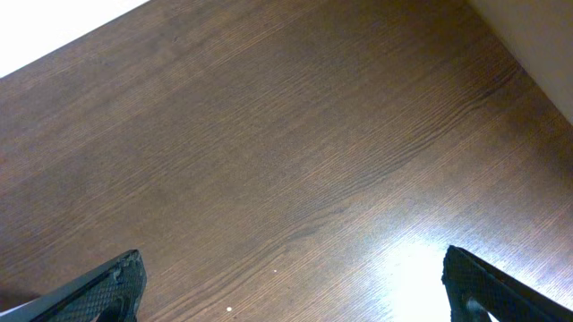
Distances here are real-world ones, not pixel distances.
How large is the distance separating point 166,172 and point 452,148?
412 mm

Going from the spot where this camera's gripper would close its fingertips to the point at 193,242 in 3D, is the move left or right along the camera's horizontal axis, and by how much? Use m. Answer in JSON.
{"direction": "left", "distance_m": 0.117}

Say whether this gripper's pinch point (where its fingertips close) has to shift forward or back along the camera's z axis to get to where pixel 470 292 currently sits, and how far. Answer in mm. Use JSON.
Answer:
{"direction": "back", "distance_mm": 19}

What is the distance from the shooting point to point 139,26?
432 millimetres

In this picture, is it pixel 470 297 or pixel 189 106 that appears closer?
pixel 470 297

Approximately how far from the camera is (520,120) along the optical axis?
44.4 cm

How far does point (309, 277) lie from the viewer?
0.379 metres

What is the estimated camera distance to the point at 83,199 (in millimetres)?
380

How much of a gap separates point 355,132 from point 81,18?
418 mm

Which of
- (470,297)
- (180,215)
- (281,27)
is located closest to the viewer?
(470,297)

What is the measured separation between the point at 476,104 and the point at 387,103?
0.470 feet

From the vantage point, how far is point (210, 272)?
37.3 centimetres

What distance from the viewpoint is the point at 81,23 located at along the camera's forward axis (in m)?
0.407

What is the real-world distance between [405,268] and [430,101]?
248mm

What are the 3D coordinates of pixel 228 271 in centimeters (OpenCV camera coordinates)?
(-7.1, 14.4, 37.5)

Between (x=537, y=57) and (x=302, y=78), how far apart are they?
367 millimetres

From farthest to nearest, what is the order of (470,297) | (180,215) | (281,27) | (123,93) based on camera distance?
(281,27), (123,93), (180,215), (470,297)

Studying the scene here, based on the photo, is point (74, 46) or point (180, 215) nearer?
point (180, 215)

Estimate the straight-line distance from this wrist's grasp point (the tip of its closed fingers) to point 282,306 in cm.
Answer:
31.5

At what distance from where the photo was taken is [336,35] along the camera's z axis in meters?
0.450

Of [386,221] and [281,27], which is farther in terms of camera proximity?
[281,27]

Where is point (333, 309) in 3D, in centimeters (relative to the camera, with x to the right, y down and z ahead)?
(6.4, 19.3, 37.4)

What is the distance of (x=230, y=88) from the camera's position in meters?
0.422

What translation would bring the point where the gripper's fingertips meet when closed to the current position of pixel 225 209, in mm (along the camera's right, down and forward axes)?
(-78, 32, 294)

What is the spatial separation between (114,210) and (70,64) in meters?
0.223

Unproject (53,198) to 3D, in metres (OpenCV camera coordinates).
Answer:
(-0.303, 0.050, 0.378)

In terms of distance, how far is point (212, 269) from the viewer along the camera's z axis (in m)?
0.374
